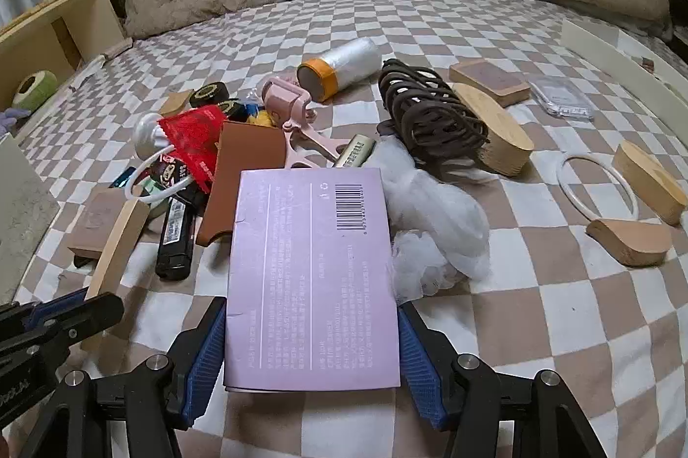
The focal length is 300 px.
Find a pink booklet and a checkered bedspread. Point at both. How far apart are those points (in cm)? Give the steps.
Pink booklet: pixel (310, 318), depth: about 10.4 cm
Checkered bedspread: pixel (348, 457), depth: about 9.7 cm
Gap across the image: about 6.4 cm
Depth gap = 10.4 - 9.7 = 0.7 cm
Total distance = sqrt(gap across the image^2 + depth gap^2) = sqrt(6.4^2 + 0.7^2) = 6.4 cm
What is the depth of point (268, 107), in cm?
23.0
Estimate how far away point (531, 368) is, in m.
0.099
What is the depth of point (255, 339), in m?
0.102
